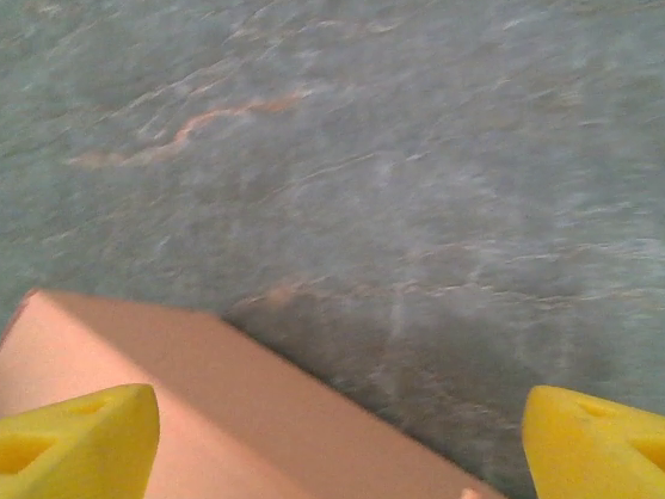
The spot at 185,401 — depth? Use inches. That's 5.1 inches.
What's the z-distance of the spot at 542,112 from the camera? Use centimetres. Its depth is about 19.3 centimetres.
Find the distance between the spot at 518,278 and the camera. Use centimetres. Approximately 19.2 centimetres.
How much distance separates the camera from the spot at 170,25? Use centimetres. Somewhere near 28.2 centimetres.
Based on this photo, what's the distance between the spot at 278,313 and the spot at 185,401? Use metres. 0.107 metres
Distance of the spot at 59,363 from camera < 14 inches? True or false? True
